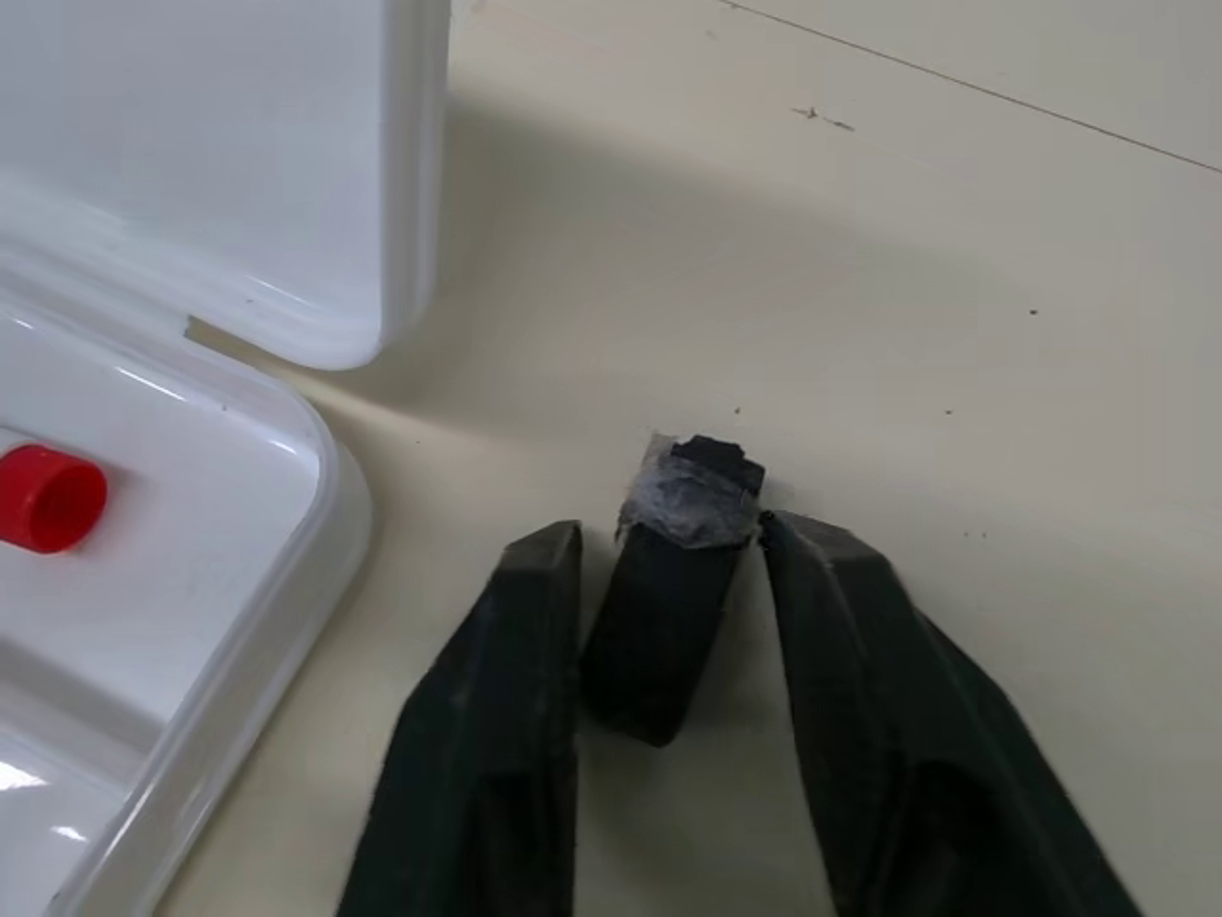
The span of the small dark cylinder from edge to edge is 1.5 cm.
The longest visible dimension of the small dark cylinder is 4.1 cm.
